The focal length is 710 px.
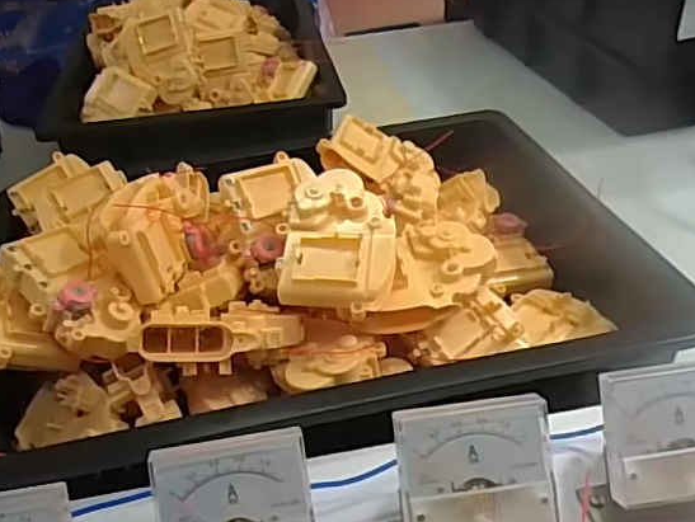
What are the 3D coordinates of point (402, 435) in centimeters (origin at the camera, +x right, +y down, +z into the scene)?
(2.2, 7.2, 30.5)

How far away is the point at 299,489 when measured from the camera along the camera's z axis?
0.301 meters

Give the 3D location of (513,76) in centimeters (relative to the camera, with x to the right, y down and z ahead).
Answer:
(21.5, -24.1, 93.0)

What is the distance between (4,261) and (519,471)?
0.321 meters

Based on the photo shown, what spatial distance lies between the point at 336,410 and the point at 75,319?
0.172 m

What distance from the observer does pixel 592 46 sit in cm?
78.7

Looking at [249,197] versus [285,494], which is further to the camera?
[249,197]

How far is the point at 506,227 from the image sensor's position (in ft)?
1.963

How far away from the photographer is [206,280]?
456 mm

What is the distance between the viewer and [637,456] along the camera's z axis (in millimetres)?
323

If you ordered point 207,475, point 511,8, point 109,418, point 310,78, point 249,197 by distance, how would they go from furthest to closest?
point 511,8 → point 310,78 → point 249,197 → point 109,418 → point 207,475

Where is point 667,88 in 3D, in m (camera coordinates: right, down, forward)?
(0.315, -0.172, 0.721)

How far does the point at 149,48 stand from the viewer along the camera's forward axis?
28.66 inches

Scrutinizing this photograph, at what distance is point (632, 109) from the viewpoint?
787mm

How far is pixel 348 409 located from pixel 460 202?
10.23 inches

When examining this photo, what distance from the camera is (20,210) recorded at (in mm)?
545

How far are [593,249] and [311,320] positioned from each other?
0.721 feet

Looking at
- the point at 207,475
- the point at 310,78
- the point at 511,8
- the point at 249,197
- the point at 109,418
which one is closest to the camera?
the point at 207,475

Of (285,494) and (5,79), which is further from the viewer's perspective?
(5,79)

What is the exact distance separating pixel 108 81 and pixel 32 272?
36.8 cm

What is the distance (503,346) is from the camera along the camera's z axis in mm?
479

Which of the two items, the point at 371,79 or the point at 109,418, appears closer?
the point at 109,418

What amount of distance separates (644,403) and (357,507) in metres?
0.139
